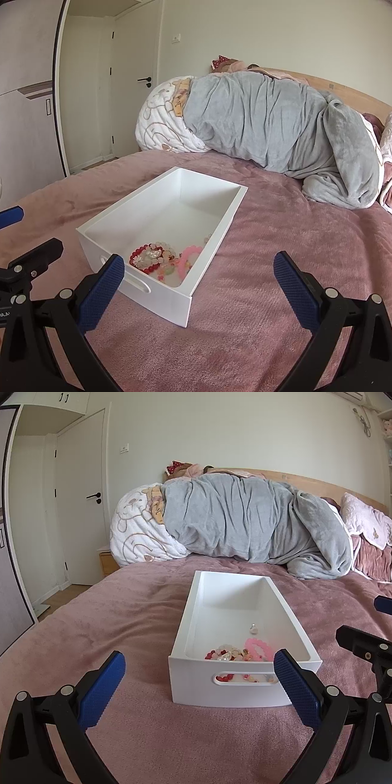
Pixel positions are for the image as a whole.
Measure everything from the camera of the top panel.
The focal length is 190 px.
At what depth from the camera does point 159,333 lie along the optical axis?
0.19m

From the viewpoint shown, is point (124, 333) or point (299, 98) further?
point (299, 98)

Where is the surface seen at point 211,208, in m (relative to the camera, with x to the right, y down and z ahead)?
(0.039, 0.029, 0.451)

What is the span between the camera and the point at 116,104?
1947 millimetres

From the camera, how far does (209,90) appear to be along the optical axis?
69.0 cm

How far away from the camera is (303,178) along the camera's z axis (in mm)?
650

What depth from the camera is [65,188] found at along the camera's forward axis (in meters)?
0.44

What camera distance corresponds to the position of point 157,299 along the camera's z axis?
196 millimetres

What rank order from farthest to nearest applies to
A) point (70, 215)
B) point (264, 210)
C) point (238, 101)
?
1. point (238, 101)
2. point (264, 210)
3. point (70, 215)

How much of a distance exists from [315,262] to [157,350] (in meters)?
0.30

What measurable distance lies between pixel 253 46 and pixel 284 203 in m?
1.19

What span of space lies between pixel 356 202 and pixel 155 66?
1866 millimetres

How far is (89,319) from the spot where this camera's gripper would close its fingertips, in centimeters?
8.8

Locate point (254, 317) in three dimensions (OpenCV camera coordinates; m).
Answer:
(0.082, 0.170, 0.209)

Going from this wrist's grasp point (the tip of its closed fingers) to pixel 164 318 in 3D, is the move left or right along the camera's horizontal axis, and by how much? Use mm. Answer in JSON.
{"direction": "left", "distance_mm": 50}

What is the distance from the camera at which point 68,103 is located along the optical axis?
1542 millimetres

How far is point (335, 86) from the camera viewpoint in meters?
0.76

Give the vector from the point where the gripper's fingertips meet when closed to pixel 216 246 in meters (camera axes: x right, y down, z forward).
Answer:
(0.023, 0.026, 0.105)

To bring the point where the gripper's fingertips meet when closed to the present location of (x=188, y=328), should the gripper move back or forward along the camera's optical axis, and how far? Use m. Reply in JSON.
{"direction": "forward", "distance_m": 0.078}

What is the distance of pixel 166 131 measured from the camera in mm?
754

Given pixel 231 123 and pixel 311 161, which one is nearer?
pixel 311 161

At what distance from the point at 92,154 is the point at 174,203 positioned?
2194mm

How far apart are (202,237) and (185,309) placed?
20.8cm

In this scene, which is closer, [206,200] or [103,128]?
[206,200]

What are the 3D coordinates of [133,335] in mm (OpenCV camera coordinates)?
(-85, 185, 184)

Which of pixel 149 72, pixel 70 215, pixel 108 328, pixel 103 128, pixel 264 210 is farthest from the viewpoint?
pixel 103 128

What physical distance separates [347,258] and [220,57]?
55.26 inches
